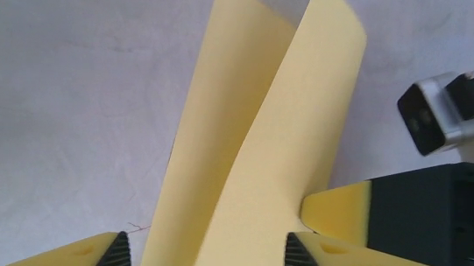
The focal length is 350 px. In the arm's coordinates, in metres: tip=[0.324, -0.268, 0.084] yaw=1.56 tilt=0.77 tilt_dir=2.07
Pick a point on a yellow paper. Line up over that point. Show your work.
Yellow paper: at (246, 42)
Spot straight below the gripper: (102, 192)
Offset right in the picture ≈ 0.081 m
Offset up in the picture ≈ 0.067 m
Picture right, in the arm's axes = (cos(yaw), sin(yaw)) = (cos(1.56), sin(1.56)) = (0.011, 1.000)
Picture up, in the arm's axes = (-sin(yaw), cos(yaw)) = (-1.000, 0.011)
Move = offset right × picture right + offset up × picture up = 0.081 × (0.011, 1.000) + 0.067 × (-1.000, 0.011) = (-0.066, 0.082) m
Target = tip + move = (0.324, -0.268) + (-0.066, 0.082) = (0.258, -0.186) m
Length of the move = √((-0.066)² + 0.082²) = 0.105 m
Already lined up (within 0.02 m)? 0.105 ≥ 0.02, so no
